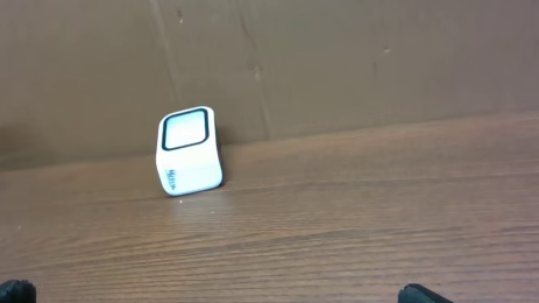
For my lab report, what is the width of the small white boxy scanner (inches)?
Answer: Looks like 3.6 inches.
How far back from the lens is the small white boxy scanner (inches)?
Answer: The camera is 21.0 inches from the small white boxy scanner.
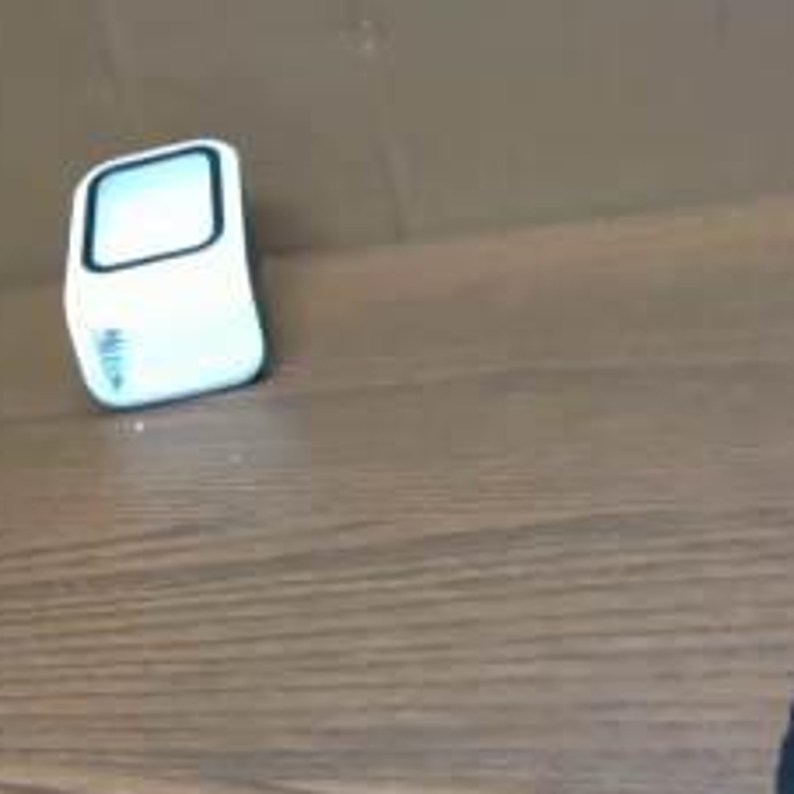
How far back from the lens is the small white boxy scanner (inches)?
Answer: The camera is 20.8 inches from the small white boxy scanner.
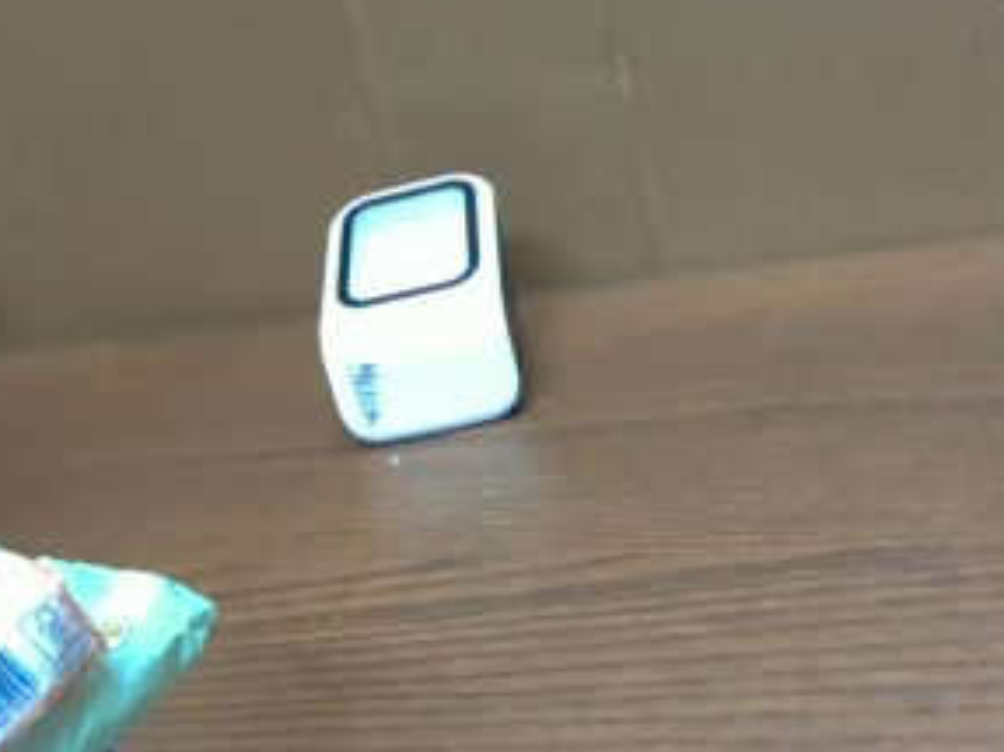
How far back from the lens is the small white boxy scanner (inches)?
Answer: The camera is 20.9 inches from the small white boxy scanner.
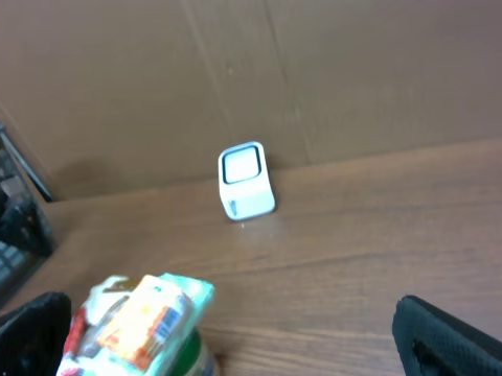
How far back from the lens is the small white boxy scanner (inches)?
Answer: The camera is 23.0 inches from the small white boxy scanner.
